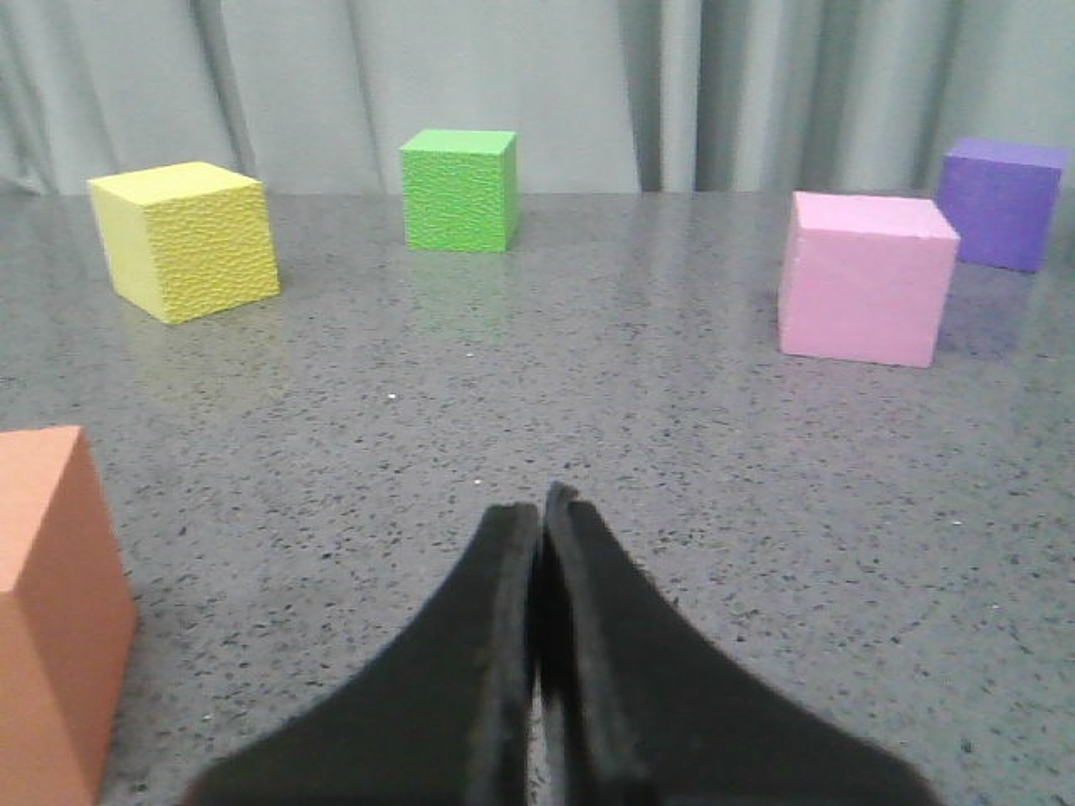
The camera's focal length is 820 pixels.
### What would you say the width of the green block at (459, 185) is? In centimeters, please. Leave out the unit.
6.8

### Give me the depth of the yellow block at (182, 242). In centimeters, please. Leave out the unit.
39.0

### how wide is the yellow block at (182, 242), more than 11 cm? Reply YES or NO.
NO

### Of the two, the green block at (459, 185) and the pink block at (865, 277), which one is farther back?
green block

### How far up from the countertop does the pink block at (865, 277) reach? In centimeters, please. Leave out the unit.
6.0

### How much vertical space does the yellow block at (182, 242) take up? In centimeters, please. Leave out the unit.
6.1

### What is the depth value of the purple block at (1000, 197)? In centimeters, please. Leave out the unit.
46.6

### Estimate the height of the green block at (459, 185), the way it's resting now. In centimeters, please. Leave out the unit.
6.1

